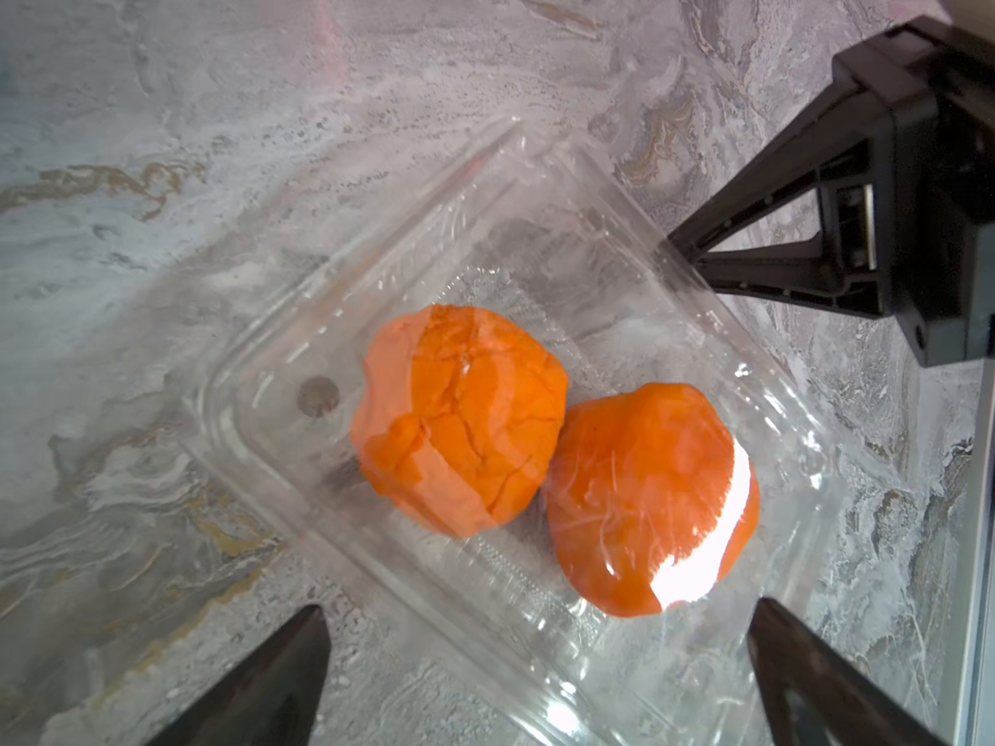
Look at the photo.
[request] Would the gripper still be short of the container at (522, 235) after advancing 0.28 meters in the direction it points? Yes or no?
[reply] no
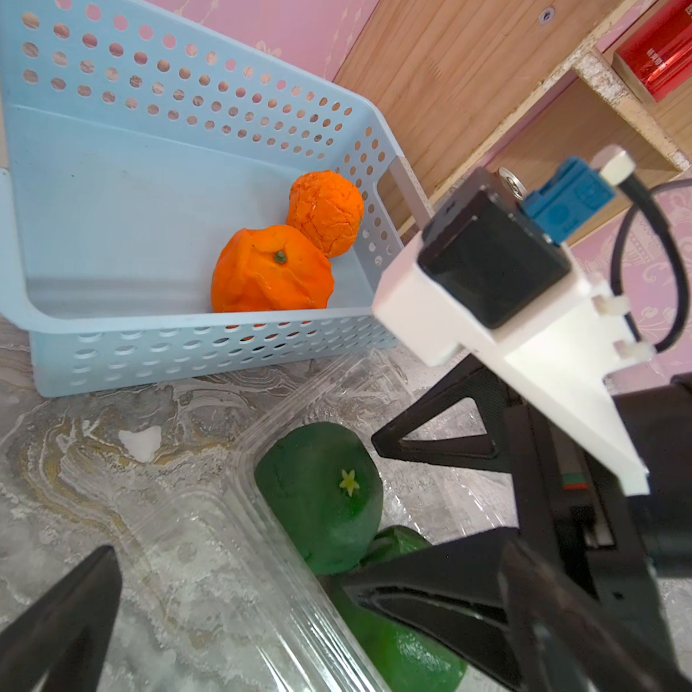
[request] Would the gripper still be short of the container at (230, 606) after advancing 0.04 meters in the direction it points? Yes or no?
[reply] yes
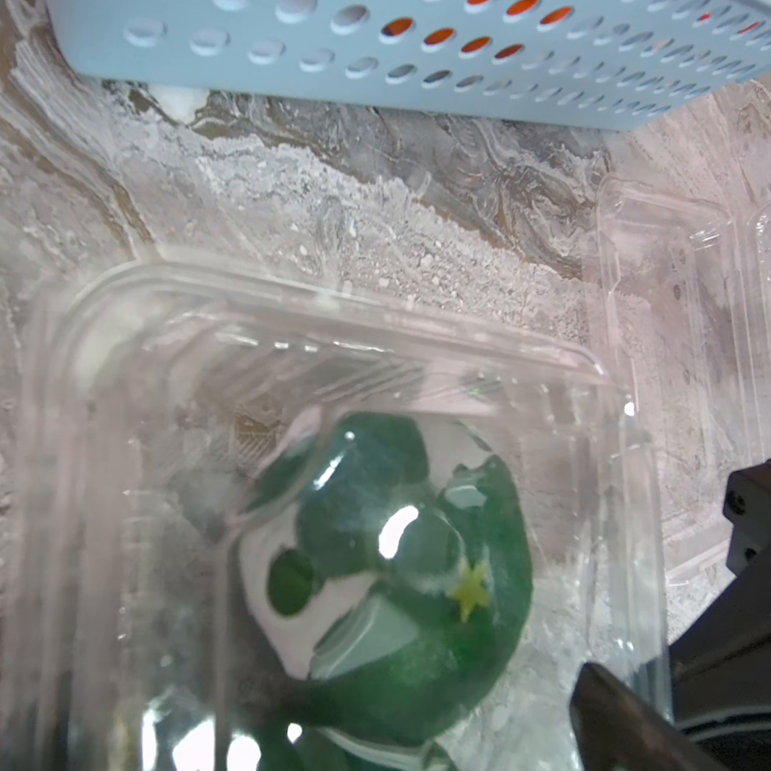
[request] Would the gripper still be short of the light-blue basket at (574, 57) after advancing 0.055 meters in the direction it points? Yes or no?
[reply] yes
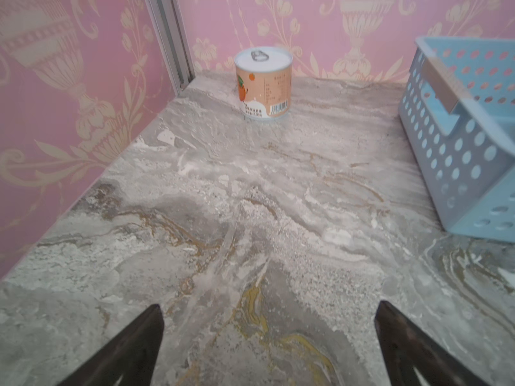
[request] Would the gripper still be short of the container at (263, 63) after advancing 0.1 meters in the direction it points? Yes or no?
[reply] yes
